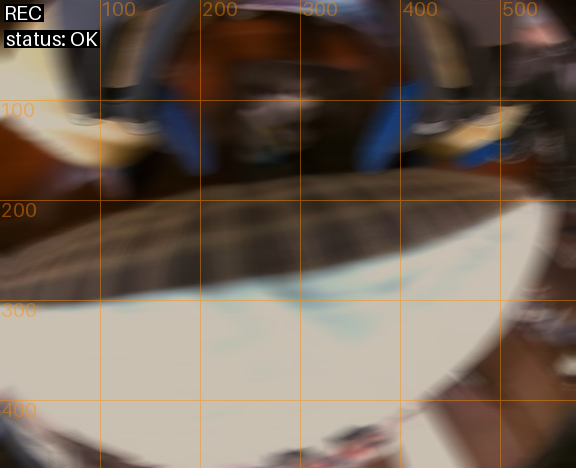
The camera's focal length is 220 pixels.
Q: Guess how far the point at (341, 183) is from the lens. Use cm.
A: Close to 17.3 centimetres.
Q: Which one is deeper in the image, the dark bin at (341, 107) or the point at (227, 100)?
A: the dark bin at (341, 107)
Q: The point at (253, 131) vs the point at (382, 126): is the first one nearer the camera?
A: No.
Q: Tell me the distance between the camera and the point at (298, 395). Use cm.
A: Somewhere near 8.1 centimetres.
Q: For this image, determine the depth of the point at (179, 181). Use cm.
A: Approximately 41.6 centimetres.
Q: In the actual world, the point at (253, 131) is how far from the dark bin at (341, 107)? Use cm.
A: Roughly 22.4 centimetres in a straight line.
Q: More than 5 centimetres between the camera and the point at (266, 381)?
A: Yes.
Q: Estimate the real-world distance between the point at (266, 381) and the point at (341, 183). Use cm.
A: It comes to 14.9 centimetres.
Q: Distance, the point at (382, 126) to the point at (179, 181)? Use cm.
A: I'd say 43.2 centimetres.
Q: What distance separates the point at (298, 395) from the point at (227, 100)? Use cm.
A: That's roughly 48.0 centimetres.
